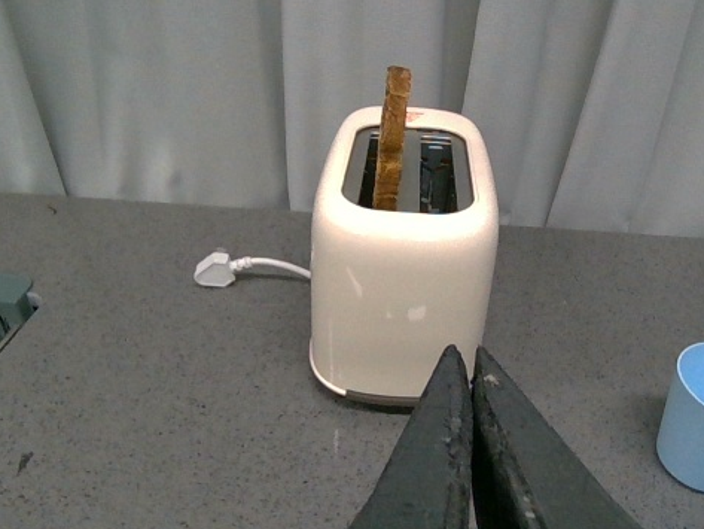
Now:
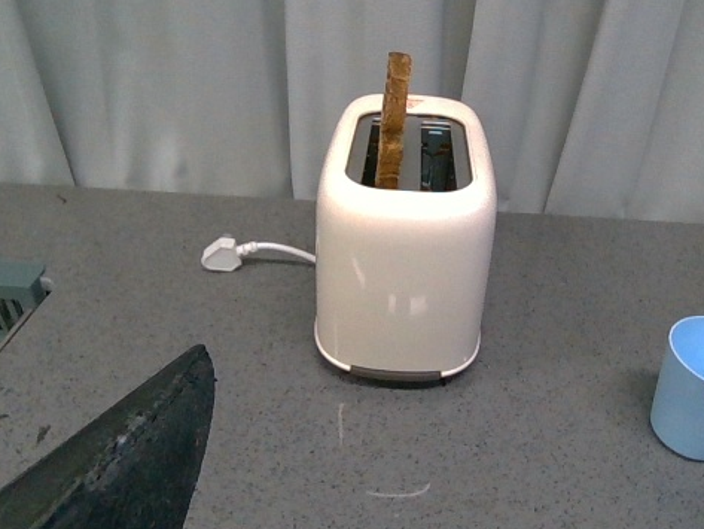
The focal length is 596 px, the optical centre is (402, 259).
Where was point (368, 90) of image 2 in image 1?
[366, 101]
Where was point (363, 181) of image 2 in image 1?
[361, 199]
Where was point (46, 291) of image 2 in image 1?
[34, 307]
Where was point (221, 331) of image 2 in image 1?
[212, 351]
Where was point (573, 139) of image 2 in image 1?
[577, 152]
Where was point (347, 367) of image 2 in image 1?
[343, 391]
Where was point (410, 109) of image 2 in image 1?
[409, 123]
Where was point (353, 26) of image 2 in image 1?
[352, 35]
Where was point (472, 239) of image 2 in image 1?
[473, 262]
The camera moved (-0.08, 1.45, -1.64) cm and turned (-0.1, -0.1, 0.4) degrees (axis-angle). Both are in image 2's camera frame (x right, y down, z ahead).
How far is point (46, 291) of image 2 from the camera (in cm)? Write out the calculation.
In image 1: (34, 307)
Lens distortion: small
Corrected for the turn = (34, 307) rotated by (0.1, 0.1, -0.4) degrees = (36, 308)
Shift in y = 308 - 291 = 17 px
Pixels from centre = 308 - 259 = 49 px
Depth = (focal length × move down - pixels from centre × move ahead) / shift = (596 × 1.45 - 49 × (-1.64)) / 17 = (864.2 - (-80.36)) / 17 = 944.56 / 17 = 55.6 cm
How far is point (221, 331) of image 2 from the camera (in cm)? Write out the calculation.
In image 1: (212, 351)
Lens distortion: small
Corrected for the turn = (212, 351) rotated by (0.1, 0.1, -0.4) degrees = (214, 351)
Shift in y = 351 - 331 = 20 px
Pixels from centre = 351 - 259 = 92 px
Depth = (focal length × move down - pixels from centre × move ahead) / shift = (596 × 1.45 - 92 × (-1.64)) / 20 = (864.2 - (-150.88)) / 20 = 1015.08 / 20 = 50.8 cm
